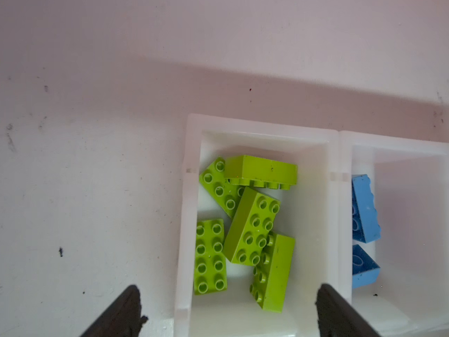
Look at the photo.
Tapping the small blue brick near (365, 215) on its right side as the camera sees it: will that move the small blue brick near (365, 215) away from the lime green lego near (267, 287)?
No.
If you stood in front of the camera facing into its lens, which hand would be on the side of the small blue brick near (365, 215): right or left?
Left.
